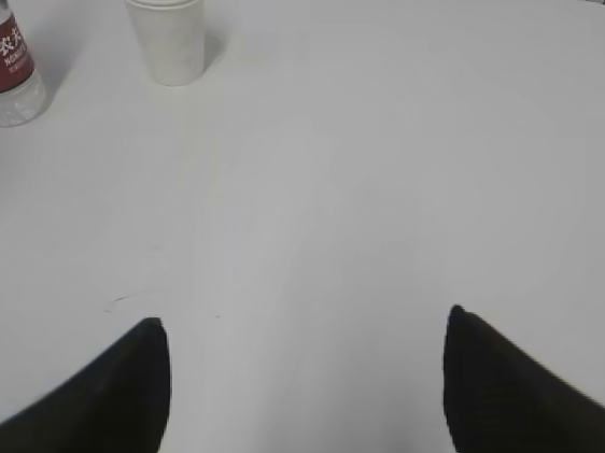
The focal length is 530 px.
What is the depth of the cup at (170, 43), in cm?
46.5
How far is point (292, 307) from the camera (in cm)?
37.4
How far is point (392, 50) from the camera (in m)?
0.56
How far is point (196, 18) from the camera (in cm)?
45.8
